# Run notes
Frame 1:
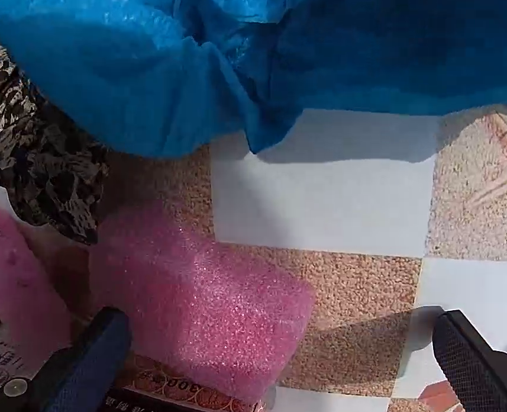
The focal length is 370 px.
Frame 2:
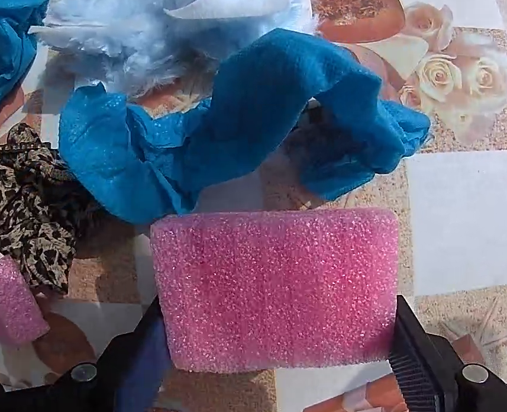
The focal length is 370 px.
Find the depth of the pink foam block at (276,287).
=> About 9.8 centimeters
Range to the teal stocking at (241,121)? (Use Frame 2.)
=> About 11.7 centimeters
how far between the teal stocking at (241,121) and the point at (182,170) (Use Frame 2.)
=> About 3.4 centimeters
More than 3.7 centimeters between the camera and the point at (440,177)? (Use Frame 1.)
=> Yes
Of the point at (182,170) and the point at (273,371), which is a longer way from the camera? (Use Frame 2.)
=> The point at (273,371)
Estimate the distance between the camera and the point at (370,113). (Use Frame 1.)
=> About 9.3 centimeters
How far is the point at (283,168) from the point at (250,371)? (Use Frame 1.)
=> About 6.5 centimeters
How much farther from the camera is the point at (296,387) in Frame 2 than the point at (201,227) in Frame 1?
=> 4.2 centimeters
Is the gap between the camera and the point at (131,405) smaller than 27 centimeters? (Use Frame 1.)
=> Yes
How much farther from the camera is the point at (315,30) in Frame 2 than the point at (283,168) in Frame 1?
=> 5.2 centimeters
